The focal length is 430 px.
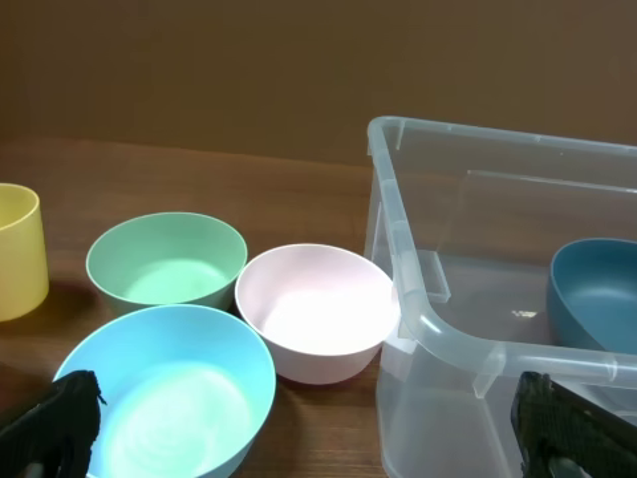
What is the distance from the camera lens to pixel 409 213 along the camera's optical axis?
16.36 inches

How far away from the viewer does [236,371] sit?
283mm

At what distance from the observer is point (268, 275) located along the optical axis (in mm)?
372

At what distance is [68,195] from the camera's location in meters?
0.472

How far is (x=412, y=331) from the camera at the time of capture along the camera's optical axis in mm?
168

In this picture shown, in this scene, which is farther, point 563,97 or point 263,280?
point 563,97

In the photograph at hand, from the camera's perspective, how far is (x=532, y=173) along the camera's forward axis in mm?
388

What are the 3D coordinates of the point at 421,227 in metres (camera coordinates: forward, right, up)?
(0.425, 0.100, 0.011)

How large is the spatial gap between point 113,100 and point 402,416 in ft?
1.814

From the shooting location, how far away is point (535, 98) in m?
0.571

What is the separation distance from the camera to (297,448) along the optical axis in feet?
0.852

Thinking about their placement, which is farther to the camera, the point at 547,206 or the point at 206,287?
the point at 547,206

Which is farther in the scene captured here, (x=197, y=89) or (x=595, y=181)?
(x=197, y=89)

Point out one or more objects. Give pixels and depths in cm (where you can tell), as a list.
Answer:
- container [441,319]
- light blue bowl [170,391]: 27.9 cm

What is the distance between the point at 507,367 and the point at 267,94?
1.612 feet

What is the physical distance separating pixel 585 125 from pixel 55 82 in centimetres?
71.6

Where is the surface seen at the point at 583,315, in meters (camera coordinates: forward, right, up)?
(0.354, 0.216, -0.062)

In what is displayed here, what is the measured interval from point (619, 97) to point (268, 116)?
464 millimetres
